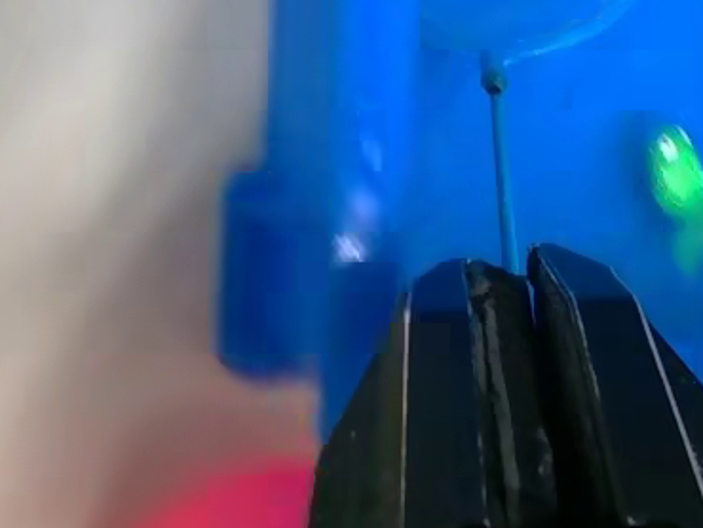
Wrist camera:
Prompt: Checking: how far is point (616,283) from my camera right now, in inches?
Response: 2.9 in

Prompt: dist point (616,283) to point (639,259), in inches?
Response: 4.7 in

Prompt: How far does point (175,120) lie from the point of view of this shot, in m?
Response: 0.156 m

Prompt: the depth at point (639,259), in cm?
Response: 18.5 cm

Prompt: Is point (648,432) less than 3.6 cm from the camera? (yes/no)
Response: no

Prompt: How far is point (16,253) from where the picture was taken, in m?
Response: 0.150 m

